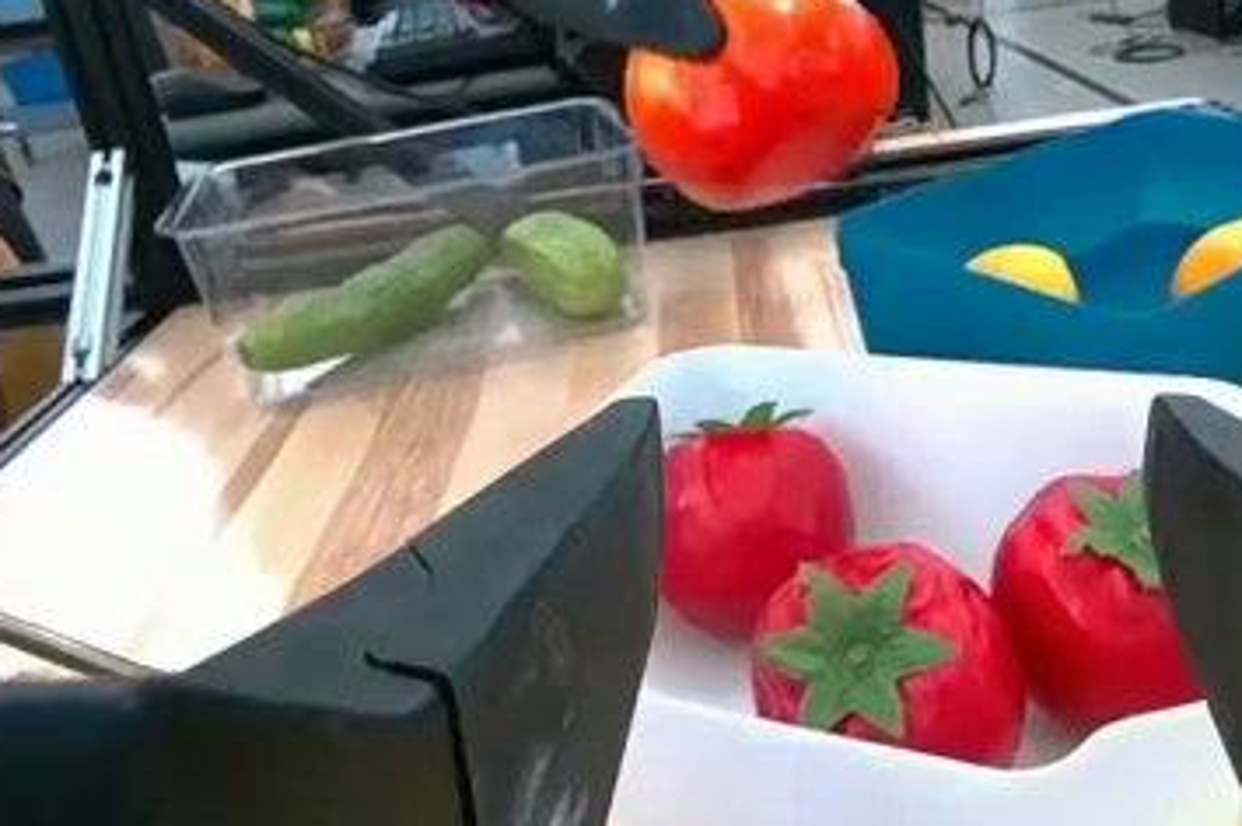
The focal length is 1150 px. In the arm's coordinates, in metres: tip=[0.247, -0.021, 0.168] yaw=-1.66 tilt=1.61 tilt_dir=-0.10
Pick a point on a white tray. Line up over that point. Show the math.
White tray: pixel (799, 806)
Spot straight below the gripper: below the picture
Gap right in the picture ~ -0.024 m
Gap up in the picture ~ 0.104 m
Picture right, in the arm's axes = (cos(yaw), sin(yaw)) = (cos(-1.66), sin(-1.66)) = (-0.089, -0.996)
Picture up, in the arm's axes = (-sin(yaw), cos(yaw)) = (0.996, -0.089)
Move = gap right * picture right + gap up * picture up = -0.024 * (-0.089, -0.996) + 0.104 * (0.996, -0.089) = (0.106, 0.015) m
Goal = tip + move = (0.247, -0.021) + (0.106, 0.015) = (0.353, -0.006) m
Distance to move = sqrt(0.106**2 + 0.015**2) = 0.107 m
Lined up already (within 0.02 m)? 0.107 >= 0.02, so no
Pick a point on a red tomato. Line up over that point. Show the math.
Red tomato: pixel (883, 666)
Spot straight below the gripper: below the picture
Gap right in the picture ~ -0.002 m
Gap up in the picture ~ 0.124 m
Picture right, in the arm's axes = (cos(yaw), sin(yaw)) = (cos(-1.66), sin(-1.66)) = (-0.089, -0.996)
Picture up, in the arm's axes = (-sin(yaw), cos(yaw)) = (0.996, -0.089)
Move = gap right * picture right + gap up * picture up = -0.002 * (-0.089, -0.996) + 0.124 * (0.996, -0.089) = (0.124, -0.009) m
Goal = tip + move = (0.247, -0.021) + (0.124, -0.009) = (0.371, -0.030) m
Distance to move = sqrt(0.124**2 + (-0.009)**2) = 0.124 m
Lined up already (within 0.02 m)? 0.124 >= 0.02, so no
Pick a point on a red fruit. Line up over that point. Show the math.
Red fruit: pixel (760, 519)
Spot straight below the gripper: below the picture
Gap right in the picture ~ -0.032 m
Gap up in the picture ~ 0.189 m
Picture right, in the arm's axes = (cos(yaw), sin(yaw)) = (cos(-1.66), sin(-1.66)) = (-0.089, -0.996)
Picture up, in the arm's axes = (-sin(yaw), cos(yaw)) = (0.996, -0.089)
Move = gap right * picture right + gap up * picture up = -0.032 * (-0.089, -0.996) + 0.189 * (0.996, -0.089) = (0.191, 0.015) m
Goal = tip + move = (0.247, -0.021) + (0.191, 0.015) = (0.438, -0.006) m
Distance to move = sqrt(0.191**2 + 0.015**2) = 0.192 m
Lined up already (within 0.02 m)? 0.192 >= 0.02, so no
